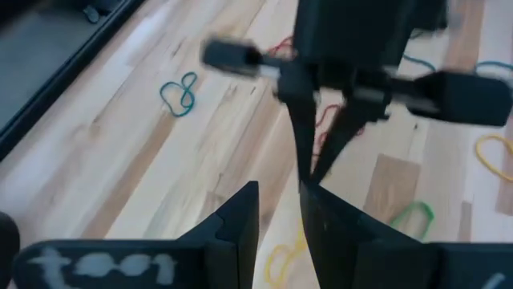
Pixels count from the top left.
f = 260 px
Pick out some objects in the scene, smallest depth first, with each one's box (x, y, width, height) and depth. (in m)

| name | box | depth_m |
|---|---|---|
| green rubber band | [389, 201, 45, 40] | 0.268 |
| yellow rubber band | [265, 230, 42, 59] | 0.270 |

